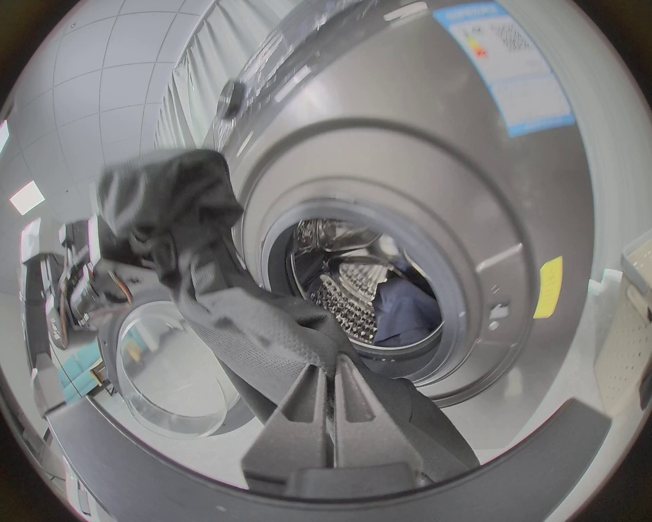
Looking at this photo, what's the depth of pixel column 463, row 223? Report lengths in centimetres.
Maybe 11.6cm.
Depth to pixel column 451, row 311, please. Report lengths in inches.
It's roughly 5.7in from the lens.
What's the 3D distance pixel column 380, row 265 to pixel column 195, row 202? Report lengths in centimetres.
Roughly 46.5cm.
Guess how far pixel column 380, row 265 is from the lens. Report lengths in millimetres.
I'd say 498mm.
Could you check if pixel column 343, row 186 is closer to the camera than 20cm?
yes
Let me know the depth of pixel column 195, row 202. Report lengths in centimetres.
Somewhere near 11.9cm.
